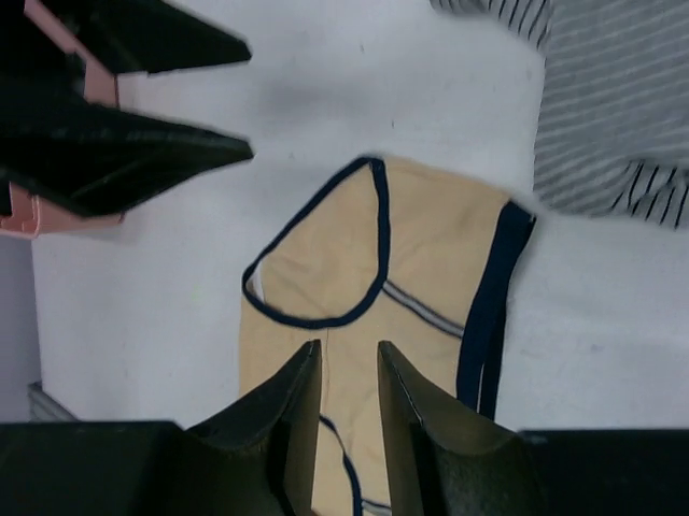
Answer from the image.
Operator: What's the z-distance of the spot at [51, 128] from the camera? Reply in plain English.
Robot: Close to 14.5 centimetres.
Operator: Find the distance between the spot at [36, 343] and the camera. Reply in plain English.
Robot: Close to 67.6 centimetres.
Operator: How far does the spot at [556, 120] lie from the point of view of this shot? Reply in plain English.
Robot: Its depth is about 19.5 centimetres.
